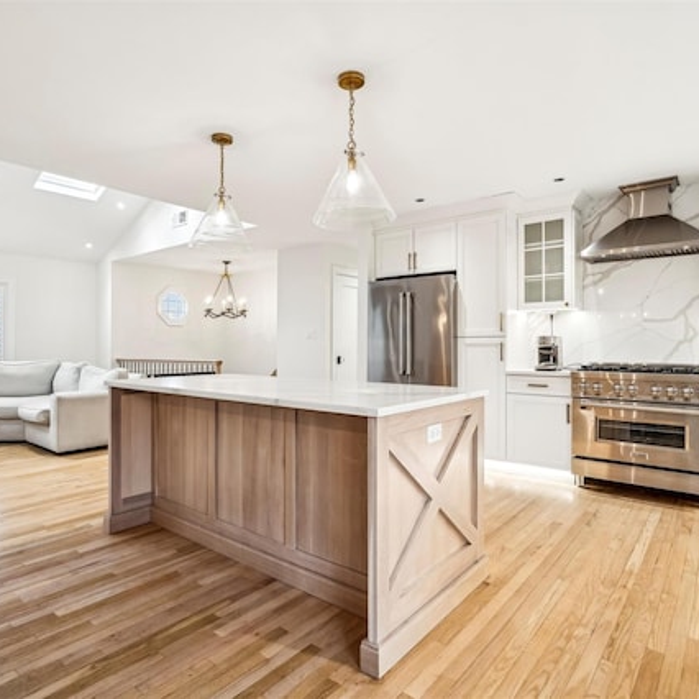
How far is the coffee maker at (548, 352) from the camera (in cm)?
429.3
